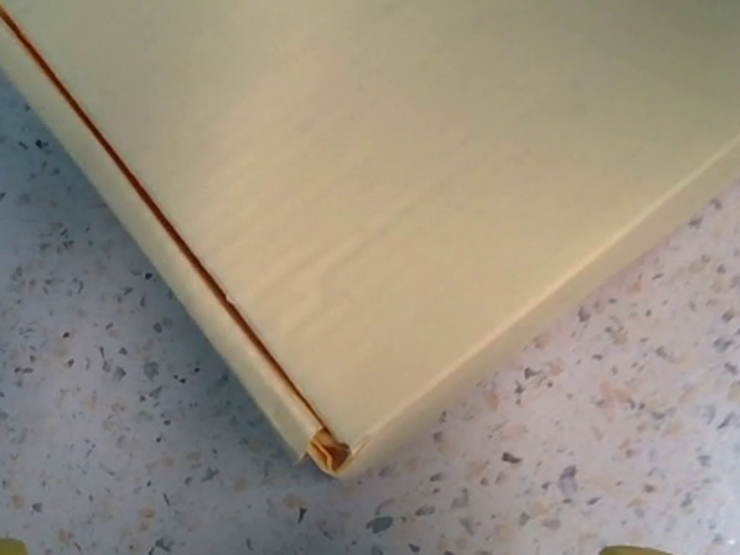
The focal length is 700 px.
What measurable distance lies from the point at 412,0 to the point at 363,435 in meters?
0.071

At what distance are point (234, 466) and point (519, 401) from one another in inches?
2.37

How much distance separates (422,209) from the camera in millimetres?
110

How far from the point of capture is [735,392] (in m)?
0.146

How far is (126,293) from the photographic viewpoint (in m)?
0.150

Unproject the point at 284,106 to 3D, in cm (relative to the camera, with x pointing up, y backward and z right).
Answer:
(2.7, -11.4, -1.4)

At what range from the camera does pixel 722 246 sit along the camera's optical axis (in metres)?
0.152

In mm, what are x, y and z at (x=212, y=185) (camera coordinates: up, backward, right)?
(15, -111, -25)

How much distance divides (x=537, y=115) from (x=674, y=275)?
0.058 meters

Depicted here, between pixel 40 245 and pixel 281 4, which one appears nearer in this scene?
pixel 281 4

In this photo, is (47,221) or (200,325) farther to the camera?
(47,221)

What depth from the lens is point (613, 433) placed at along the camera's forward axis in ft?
0.471

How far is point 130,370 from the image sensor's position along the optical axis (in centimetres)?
14.6

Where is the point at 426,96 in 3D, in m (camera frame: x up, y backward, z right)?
(0.029, -0.114, 0.009)

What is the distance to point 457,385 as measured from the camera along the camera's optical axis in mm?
111

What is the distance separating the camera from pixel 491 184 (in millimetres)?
110

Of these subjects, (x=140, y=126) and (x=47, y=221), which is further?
(x=47, y=221)

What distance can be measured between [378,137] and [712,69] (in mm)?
52

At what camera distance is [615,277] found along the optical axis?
15.1 cm

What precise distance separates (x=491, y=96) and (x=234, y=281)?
0.050 m
